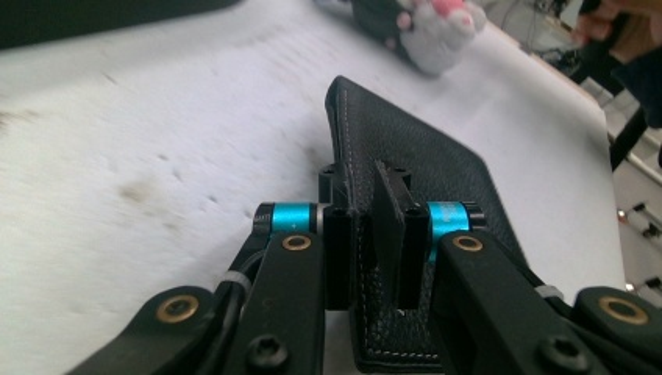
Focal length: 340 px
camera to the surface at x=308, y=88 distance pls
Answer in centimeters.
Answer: 19
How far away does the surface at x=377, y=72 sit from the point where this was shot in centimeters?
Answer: 24
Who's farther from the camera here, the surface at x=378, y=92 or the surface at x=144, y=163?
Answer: surface at x=378, y=92
